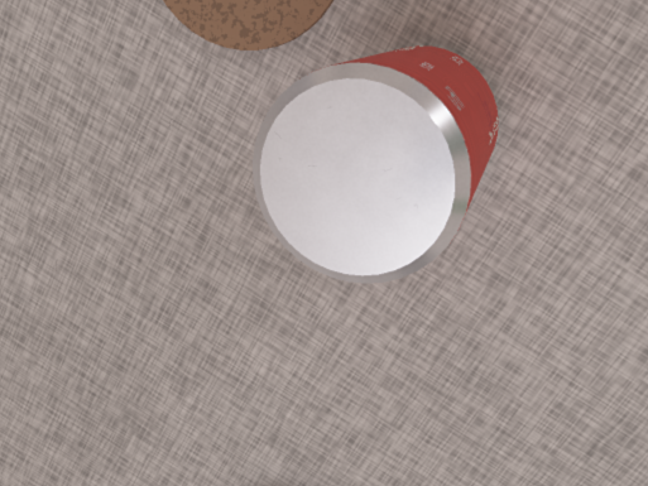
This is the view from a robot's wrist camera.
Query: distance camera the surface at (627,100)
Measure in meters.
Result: The surface at (627,100) lies at roughly 0.299m from the camera.
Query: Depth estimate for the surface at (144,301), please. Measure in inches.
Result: From the viewpoint of this photo, the surface at (144,301) is 15.6in away.
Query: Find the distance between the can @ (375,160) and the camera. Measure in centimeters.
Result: In this image, the depth of the can @ (375,160) is roughly 21.1cm.
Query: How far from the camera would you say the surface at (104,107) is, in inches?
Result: The depth of the surface at (104,107) is 14.6in.
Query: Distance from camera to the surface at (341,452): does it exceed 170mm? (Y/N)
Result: Y
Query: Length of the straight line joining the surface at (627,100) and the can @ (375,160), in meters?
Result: Measured point to point, the surface at (627,100) and the can @ (375,160) are 0.145m apart.
